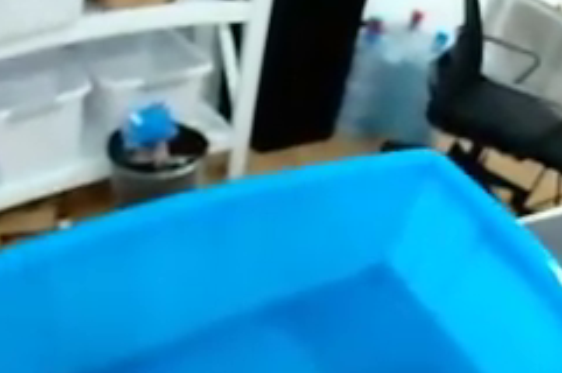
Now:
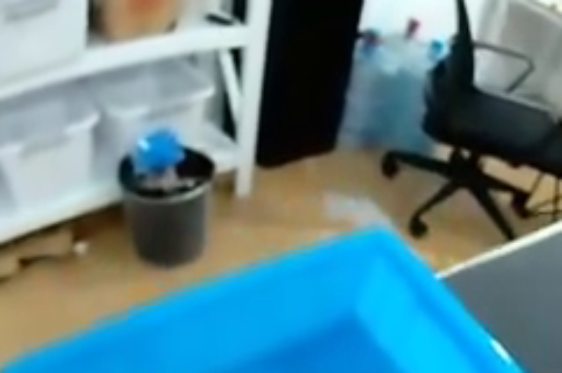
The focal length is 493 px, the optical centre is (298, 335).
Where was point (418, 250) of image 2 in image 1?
hidden
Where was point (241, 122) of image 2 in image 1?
[237, 102]
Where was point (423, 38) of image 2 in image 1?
[427, 30]
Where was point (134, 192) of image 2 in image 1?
[123, 166]
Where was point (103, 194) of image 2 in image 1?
[91, 170]
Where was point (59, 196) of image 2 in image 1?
[45, 170]
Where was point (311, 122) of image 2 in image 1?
[309, 108]
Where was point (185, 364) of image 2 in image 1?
[173, 300]
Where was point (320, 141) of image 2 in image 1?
[317, 128]
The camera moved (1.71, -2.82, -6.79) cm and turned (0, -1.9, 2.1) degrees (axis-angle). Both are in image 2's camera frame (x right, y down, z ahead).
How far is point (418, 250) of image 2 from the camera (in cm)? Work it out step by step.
Same point in image 1: hidden, so can't triangulate
Depth by eye ≈ 150.2 cm
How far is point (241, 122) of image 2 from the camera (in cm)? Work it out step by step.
Same point in image 1: (237, 102)
Lens distortion: too large to triangulate
Depth by eye ≈ 133.0 cm
